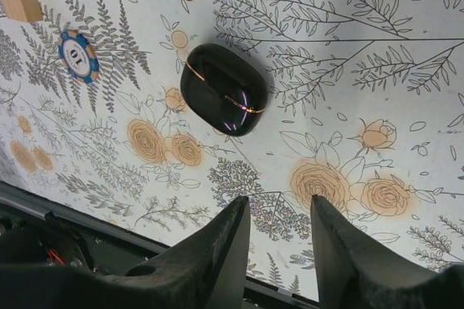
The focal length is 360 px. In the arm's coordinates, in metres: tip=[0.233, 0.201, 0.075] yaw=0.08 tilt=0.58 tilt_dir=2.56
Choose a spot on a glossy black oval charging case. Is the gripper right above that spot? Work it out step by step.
Glossy black oval charging case: pixel (222, 84)
Spot straight below the gripper: (339, 132)
Error right in the picture: about -0.060 m
Error up in the picture: about 0.027 m
Picture right, in the arm's axes = (cos(yaw), sin(yaw)) = (cos(0.08), sin(0.08)) = (0.997, 0.080)
Picture up, in the arm's axes = (-sin(yaw), cos(yaw)) = (-0.080, 0.997)
Move = error right * picture right + error up * picture up = -0.060 * (0.997, 0.080) + 0.027 * (-0.080, 0.997) = (-0.062, 0.022) m
New position = tip + move = (0.233, 0.201) + (-0.062, 0.022) = (0.171, 0.223) m
Length of the move = sqrt((-0.062)^2 + 0.022^2) = 0.066 m
Lined up (within 0.02 m)? 0.066 >= 0.02, so no
